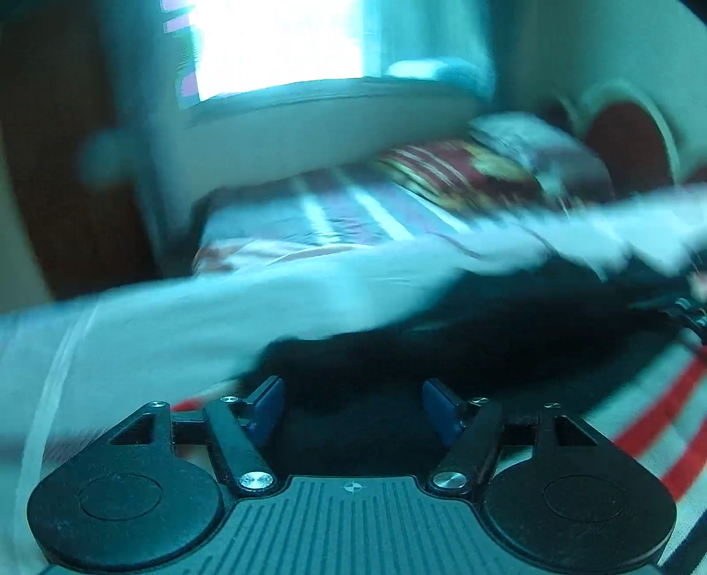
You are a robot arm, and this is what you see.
Q1. Calculate the distance from the bedsheet at (176, 318) to the point at (199, 419). Write numbers in words.
A1. One hundred thirty-seven millimetres.

Q2. Tell me the distance from the camera to the point at (488, 93). Write numbers in words.
A2. One thousand five hundred forty-one millimetres.

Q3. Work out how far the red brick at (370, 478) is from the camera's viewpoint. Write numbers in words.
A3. Not in the image.

Q4. If I drew a straight line from the point at (193, 318) to the point at (460, 488), how long would it be? Write numbers in words.
A4. One hundred ninety-five millimetres.

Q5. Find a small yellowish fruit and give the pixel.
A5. Not visible.

